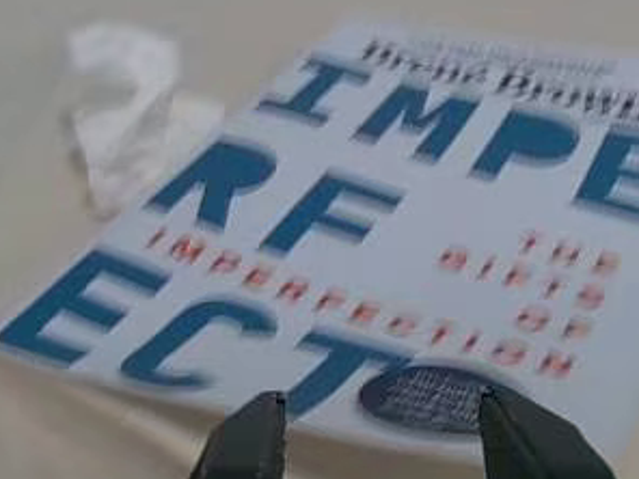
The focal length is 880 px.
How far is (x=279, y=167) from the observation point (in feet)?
0.87

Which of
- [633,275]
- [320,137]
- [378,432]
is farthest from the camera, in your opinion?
[320,137]

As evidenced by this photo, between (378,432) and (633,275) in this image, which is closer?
(378,432)

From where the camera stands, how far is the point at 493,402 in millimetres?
111

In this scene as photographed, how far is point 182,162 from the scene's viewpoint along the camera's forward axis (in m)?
0.27

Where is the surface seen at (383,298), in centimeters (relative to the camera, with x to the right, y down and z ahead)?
(1.6, 1.5, 21.9)

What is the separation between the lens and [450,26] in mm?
367

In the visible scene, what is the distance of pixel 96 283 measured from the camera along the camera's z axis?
0.23m

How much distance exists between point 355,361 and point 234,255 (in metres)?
0.05

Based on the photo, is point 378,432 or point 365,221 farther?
point 365,221

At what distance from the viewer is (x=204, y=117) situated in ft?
0.93

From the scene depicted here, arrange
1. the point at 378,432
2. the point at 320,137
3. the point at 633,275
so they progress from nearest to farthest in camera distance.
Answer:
the point at 378,432, the point at 633,275, the point at 320,137

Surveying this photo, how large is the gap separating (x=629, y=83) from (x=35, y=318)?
0.20m

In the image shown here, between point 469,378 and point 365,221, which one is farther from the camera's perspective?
point 365,221

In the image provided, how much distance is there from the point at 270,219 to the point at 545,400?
0.304 ft

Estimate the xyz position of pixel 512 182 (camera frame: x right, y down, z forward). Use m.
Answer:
(0.056, -0.016, 0.260)

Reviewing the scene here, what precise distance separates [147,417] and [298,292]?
4.9 cm

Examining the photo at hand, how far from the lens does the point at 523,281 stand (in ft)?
0.74

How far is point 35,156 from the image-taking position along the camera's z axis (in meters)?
0.28

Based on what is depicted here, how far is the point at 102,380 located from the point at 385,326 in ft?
0.22

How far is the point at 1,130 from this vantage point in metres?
0.28

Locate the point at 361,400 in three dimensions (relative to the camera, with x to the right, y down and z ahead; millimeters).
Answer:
(9, 35, 187)
